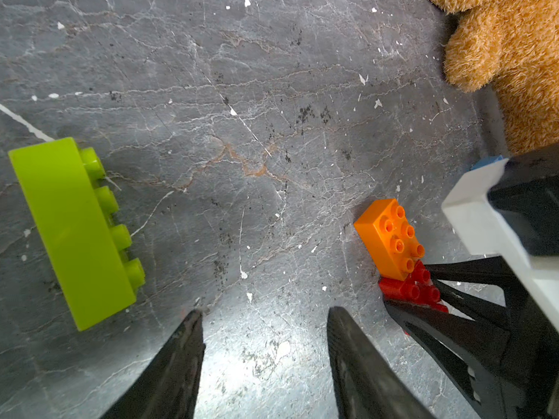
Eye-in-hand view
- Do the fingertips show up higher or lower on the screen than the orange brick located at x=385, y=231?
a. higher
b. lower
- b
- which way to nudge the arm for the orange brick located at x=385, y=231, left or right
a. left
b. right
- b
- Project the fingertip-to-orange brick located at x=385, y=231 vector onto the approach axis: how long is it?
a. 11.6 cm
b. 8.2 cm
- b
